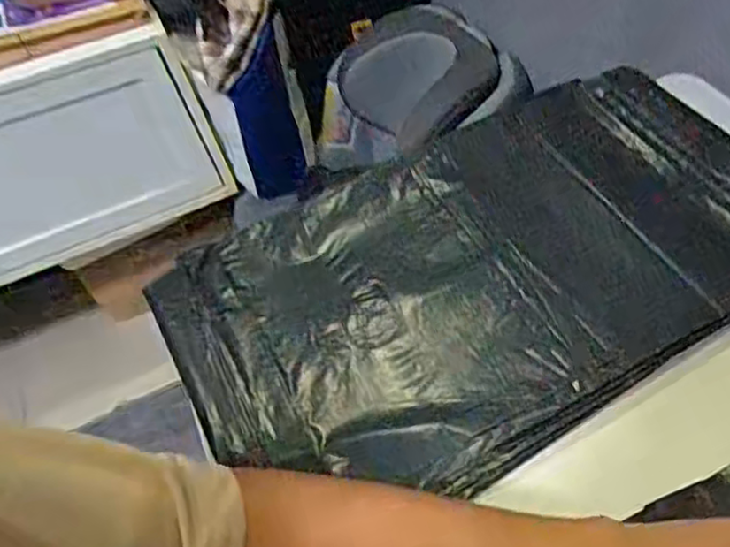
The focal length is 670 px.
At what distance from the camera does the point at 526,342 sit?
0.495 meters

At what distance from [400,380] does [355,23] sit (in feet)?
2.881

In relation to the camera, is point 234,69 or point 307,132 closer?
point 234,69

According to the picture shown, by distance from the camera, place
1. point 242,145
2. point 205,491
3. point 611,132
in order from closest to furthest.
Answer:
point 205,491
point 611,132
point 242,145

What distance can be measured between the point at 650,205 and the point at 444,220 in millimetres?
182

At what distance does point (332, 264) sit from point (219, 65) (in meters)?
0.776

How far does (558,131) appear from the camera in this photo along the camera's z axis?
0.625 metres

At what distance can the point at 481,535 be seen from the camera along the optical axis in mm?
350

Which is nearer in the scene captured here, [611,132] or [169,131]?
[611,132]

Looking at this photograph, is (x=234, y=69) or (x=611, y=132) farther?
(x=234, y=69)

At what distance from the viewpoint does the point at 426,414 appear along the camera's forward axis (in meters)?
0.473

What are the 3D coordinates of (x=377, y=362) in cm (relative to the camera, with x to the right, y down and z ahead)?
(1.2, 6.7, 50.9)

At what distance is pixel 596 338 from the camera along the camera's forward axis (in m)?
0.482

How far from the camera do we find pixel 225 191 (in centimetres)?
143.1

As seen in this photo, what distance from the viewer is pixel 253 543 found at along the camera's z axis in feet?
1.210

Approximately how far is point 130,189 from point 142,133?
0.113 m

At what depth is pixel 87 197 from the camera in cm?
137.4

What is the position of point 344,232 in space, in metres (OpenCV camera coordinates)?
(-0.014, -0.035, 0.597)

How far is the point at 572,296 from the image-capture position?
1.676 ft

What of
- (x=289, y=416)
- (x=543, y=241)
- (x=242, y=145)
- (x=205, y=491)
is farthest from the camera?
(x=242, y=145)

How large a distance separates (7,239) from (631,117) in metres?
1.116

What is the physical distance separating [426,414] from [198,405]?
0.546 ft

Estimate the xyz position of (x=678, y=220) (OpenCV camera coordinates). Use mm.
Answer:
(270, -46, 541)
